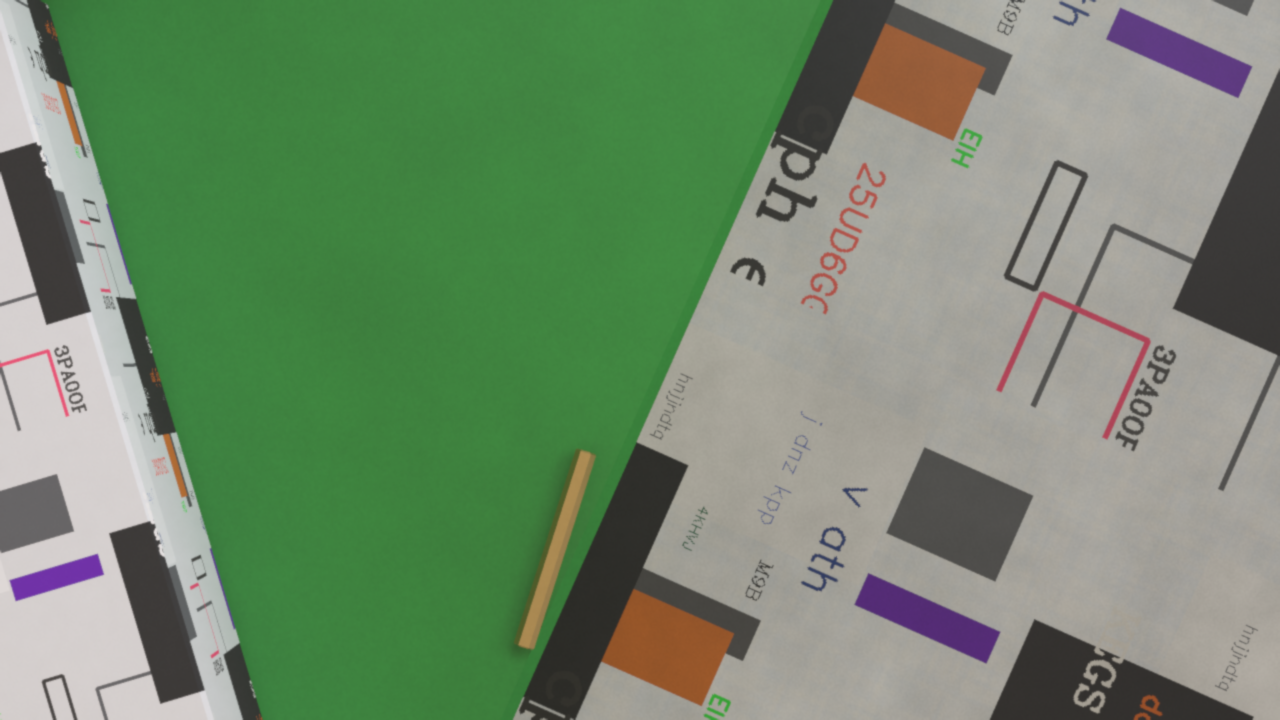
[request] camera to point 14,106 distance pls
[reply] About 0.554 m.
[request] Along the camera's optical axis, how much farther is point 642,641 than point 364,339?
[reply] About 0.719 m.
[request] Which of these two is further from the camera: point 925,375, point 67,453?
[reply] Point 925,375.
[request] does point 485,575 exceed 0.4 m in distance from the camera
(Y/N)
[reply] Y.
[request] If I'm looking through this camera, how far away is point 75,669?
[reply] About 0.554 m.
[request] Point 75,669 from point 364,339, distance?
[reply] About 0.087 m.
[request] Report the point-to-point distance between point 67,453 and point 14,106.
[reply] About 0.055 m.
